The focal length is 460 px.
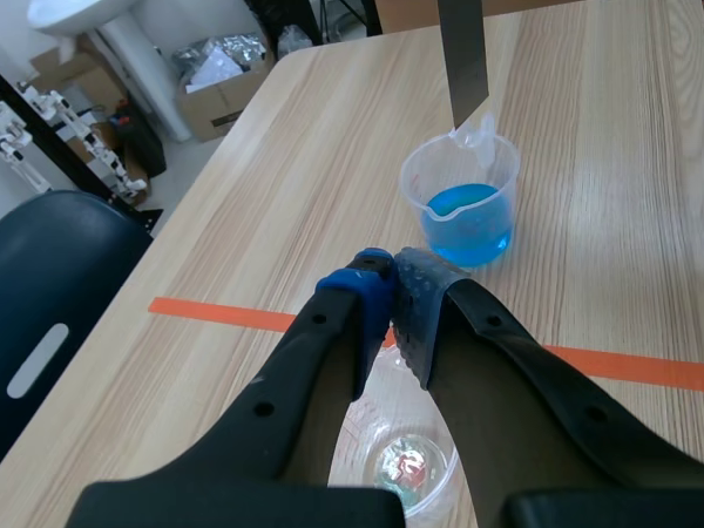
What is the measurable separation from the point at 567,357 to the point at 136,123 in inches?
91.42

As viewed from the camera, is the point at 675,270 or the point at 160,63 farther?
the point at 160,63

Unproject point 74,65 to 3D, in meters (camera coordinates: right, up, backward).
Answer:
(-1.259, 0.903, -2.087)

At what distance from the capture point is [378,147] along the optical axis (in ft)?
1.84

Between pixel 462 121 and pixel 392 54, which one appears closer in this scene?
pixel 462 121

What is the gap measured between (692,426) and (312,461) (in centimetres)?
30.2

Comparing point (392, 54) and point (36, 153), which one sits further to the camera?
point (36, 153)

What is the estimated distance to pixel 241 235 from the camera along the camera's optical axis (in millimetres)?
536

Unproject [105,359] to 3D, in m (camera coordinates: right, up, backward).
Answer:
(-0.259, -0.101, -0.477)

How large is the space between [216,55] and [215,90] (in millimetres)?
177

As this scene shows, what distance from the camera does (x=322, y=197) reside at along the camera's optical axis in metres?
0.53

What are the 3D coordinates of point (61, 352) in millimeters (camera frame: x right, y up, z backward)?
(-407, -124, -636)

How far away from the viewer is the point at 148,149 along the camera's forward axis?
7.215 ft

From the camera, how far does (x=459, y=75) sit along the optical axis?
0.979ft

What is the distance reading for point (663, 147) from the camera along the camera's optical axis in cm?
42.3

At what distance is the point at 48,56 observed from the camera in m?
2.11

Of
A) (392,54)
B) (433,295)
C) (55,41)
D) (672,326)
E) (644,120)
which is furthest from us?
(55,41)

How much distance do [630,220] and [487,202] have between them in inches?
5.47

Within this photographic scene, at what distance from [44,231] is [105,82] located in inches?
76.08

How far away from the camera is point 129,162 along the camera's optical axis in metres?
2.12

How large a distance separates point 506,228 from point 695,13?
15.58 inches

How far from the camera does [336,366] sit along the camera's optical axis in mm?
87

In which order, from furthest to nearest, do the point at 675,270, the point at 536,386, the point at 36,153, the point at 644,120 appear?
the point at 36,153, the point at 644,120, the point at 675,270, the point at 536,386
